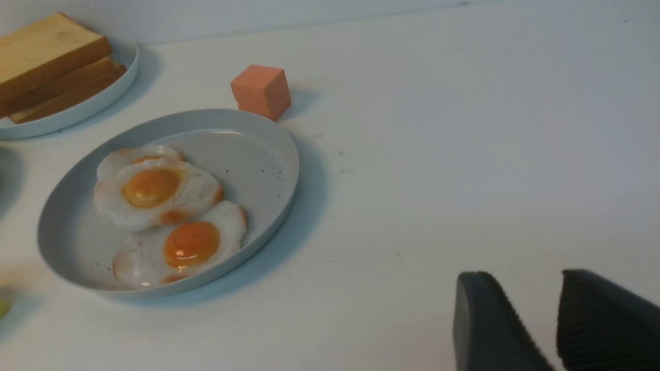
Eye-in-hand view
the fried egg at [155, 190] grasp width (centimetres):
9.4
